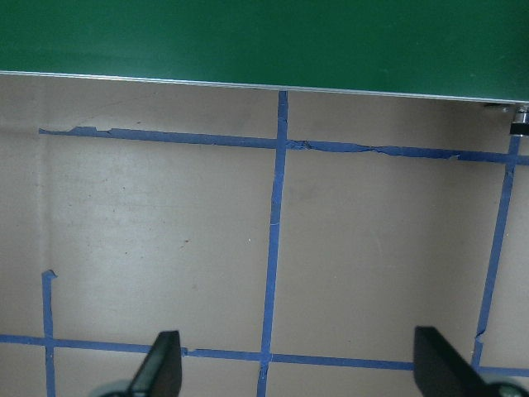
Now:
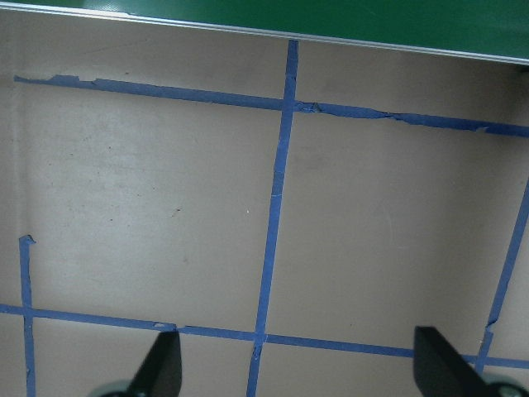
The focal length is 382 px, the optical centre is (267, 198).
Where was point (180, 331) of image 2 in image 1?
[190, 354]
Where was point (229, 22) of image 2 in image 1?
[227, 80]
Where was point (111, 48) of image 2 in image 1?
[125, 101]
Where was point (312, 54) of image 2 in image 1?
[299, 100]
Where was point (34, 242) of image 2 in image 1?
[55, 277]
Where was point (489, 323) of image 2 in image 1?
[478, 334]
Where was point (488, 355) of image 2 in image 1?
[480, 364]
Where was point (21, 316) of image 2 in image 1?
[43, 346]
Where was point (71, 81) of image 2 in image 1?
[89, 131]
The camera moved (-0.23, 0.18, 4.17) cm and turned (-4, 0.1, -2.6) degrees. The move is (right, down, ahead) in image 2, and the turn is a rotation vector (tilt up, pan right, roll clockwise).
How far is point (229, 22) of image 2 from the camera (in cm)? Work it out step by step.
Match in image 1: (227, 80)
Lens distortion: small
Corrected for the turn = (227, 80) rotated by (4, -0.1, 2.6) degrees = (231, 48)
Disparity in y = 48 - 22 = 26 px
Pixels from centre = 48 - 198 = -150 px
Depth = (focal length × move down - pixels from centre × move ahead) / disparity = (382 × 0.18 - (-150) × 4.17) / 26 = (68.76 - (-625.5)) / 26 = 694.26 / 26 = 26.7 cm
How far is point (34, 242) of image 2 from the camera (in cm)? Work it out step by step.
Match in image 1: (55, 277)
Lens distortion: small
Corrected for the turn = (55, 277) rotated by (4, -0.1, 2.6) degrees = (54, 240)
Disparity in x = 54 - 34 = 20 px
Pixels from centre = 54 - 267 = -213 px
Depth = (focal length × move right - pixels from centre × move ahead) / disparity = (382 × (-0.23) - (-213) × 4.17) / 20 = (-87.86 - (-888.21)) / 20 = 800.35 / 20 = 40.0 cm
